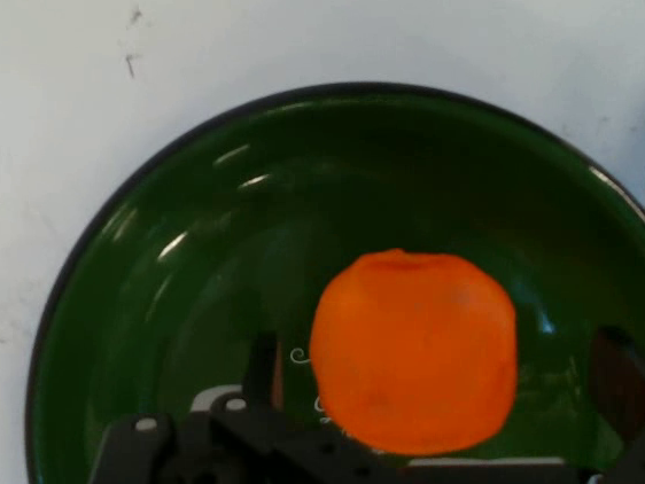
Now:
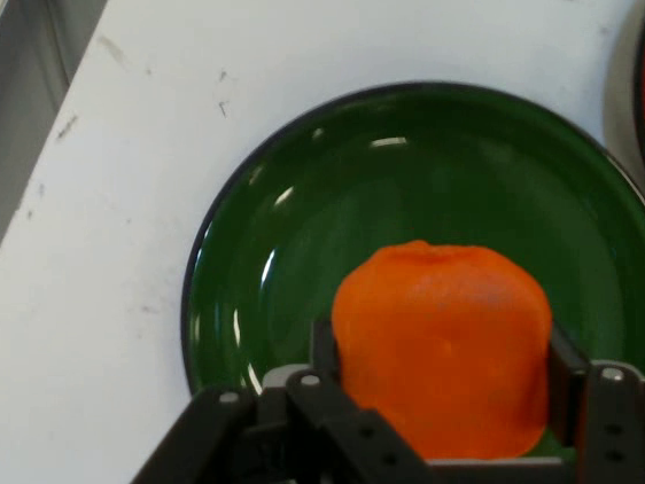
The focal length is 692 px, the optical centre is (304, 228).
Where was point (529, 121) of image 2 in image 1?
[558, 167]
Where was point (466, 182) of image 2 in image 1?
[453, 232]
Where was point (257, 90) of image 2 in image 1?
[182, 47]
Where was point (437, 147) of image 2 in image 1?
[422, 177]
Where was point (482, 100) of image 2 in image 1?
[498, 127]
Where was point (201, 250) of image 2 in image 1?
[68, 281]
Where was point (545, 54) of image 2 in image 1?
[588, 65]
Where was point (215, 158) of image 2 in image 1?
[111, 136]
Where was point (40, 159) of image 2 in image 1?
out of view
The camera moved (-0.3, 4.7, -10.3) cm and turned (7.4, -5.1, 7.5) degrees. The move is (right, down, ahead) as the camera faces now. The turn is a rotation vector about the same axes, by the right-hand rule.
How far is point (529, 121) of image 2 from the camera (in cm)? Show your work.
In image 1: (558, 167)
Lens distortion: small
With the camera's turn undone = (558, 167) rotated by (-7.4, 5.1, -7.5) degrees = (624, 218)
Parallax in y = 218 − 121 = 97 px
Pixels from centre = 218 − 228 = -10 px
Depth = (focal length × move down − pixels from centre × move ahead) / parallax = (692 × 4.7 − (-10) × (-10.3)) / 97 = (3252.4 − 103) / 97 = 3149.4 / 97 = 32.5 cm
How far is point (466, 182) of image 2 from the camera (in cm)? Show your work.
In image 1: (453, 232)
Lens distortion: small
With the camera's turn undone = (453, 232) rotated by (-7.4, 5.1, -7.5) degrees = (525, 299)
Parallax in y = 299 − 182 = 117 px
Pixels from centre = 299 − 228 = 71 px
Depth = (focal length × move down − pixels from centre × move ahead) / parallax = (692 × 4.7 − 71 × (-10.3)) / 117 = (3252.4 − (-731.3)) / 117 = 3983.7 / 117 = 34.0 cm
